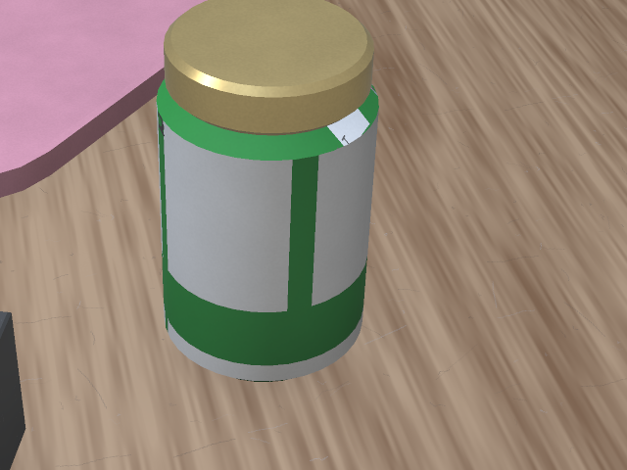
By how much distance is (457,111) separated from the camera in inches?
21.73

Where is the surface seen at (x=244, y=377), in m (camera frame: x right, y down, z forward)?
(-0.021, 0.043, 0.413)

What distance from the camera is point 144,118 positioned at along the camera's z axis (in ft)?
1.767

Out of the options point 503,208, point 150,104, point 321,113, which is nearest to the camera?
point 321,113

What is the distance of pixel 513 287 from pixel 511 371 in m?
0.042

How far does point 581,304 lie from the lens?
1.502ft

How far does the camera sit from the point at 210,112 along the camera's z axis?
364mm

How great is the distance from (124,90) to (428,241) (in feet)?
0.453

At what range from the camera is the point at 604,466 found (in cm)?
39.9

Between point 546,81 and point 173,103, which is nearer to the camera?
point 173,103

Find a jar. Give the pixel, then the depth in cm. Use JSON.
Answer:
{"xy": [265, 184], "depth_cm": 37.0}

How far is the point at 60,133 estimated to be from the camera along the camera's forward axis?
0.522 metres

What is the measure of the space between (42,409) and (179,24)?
0.121 m

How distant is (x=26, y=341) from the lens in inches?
17.04

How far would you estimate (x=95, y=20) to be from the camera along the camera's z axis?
0.595 meters

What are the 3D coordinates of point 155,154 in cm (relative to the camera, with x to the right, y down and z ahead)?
(-5.9, -3.0, 51.9)

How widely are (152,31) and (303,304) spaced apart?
0.227 meters

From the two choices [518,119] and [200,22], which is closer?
[200,22]
